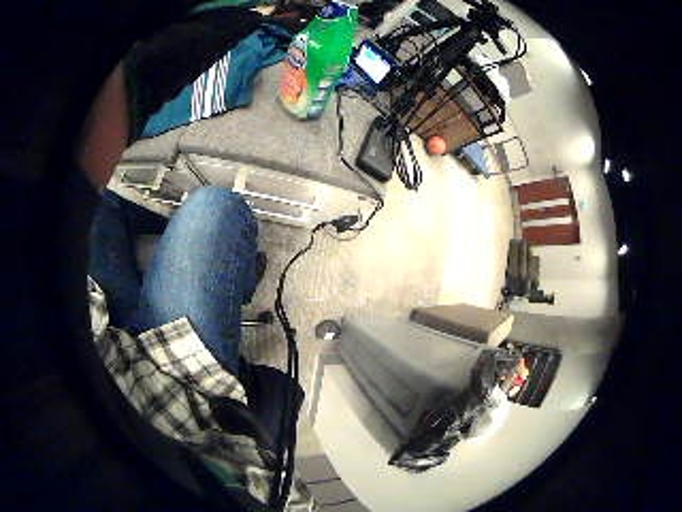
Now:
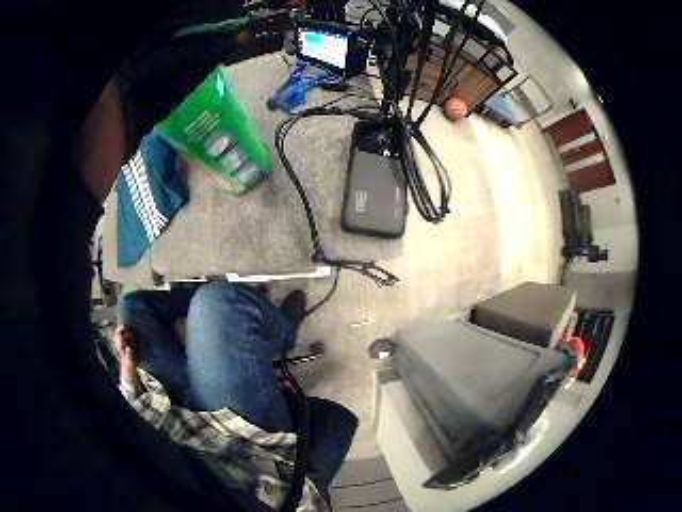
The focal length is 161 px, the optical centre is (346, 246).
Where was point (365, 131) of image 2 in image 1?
[382, 121]
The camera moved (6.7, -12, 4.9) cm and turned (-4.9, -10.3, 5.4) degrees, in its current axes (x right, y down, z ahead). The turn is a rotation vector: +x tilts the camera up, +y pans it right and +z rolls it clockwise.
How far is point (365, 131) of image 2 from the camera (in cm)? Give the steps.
Match in image 1: (382, 121)
Lens distortion: too large to triangulate
Depth by eye ≈ 18.3 cm
